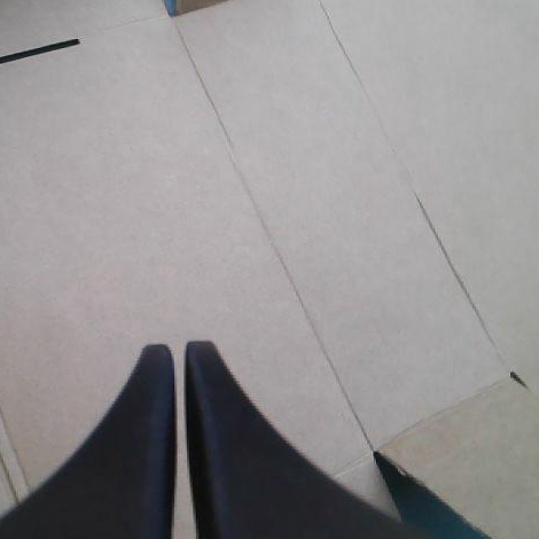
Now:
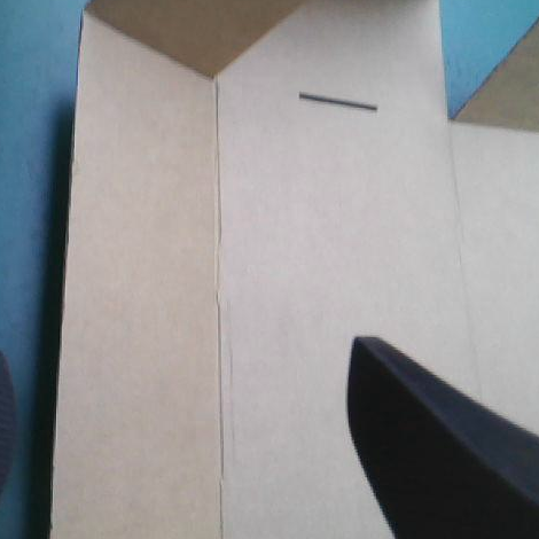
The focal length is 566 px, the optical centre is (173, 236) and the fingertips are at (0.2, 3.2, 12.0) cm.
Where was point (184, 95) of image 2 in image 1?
out of view
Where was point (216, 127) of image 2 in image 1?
out of view
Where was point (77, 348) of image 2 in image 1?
out of view
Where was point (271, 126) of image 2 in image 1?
out of view
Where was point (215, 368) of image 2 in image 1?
out of view
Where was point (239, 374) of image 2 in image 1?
[9, 405]
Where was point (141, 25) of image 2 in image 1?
out of view
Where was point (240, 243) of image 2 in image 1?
out of view
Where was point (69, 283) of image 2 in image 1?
out of view
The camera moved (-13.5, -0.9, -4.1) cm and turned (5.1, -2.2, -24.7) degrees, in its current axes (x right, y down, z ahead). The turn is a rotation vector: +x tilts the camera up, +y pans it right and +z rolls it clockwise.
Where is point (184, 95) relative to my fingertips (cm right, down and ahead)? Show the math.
Match in image 1: out of view, so can't triangulate
Depth by eye ~ 33.3 cm
Right of the camera = (x - centre x) * depth / focal length = (184 - 173) * 33.3 / 566 = 0.6 cm
Down from the camera = (y - centre y) * depth / focal length = (95 - 236) * 33.3 / 566 = -8.3 cm
Offset = (right, down, depth) - fingertips = (0.6, -8.3, 33.3) - (0.2, 3.2, 12.0) = (0.4, -11.5, 21.3) cm
If I closed now, would that point be between the fingertips? no
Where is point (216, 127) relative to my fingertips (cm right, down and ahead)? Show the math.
Match in image 1: out of view, so can't triangulate
Depth by eye ~ 34.3 cm
Right of the camera = (x - centre x) * depth / focal length = (216 - 173) * 34.3 / 566 = 2.6 cm
Down from the camera = (y - centre y) * depth / focal length = (127 - 236) * 34.3 / 566 = -6.6 cm
Offset = (right, down, depth) - fingertips = (2.6, -6.6, 34.3) - (0.2, 3.2, 12.0) = (2.4, -9.8, 22.3) cm
If I closed now, would that point be between the fingertips? no
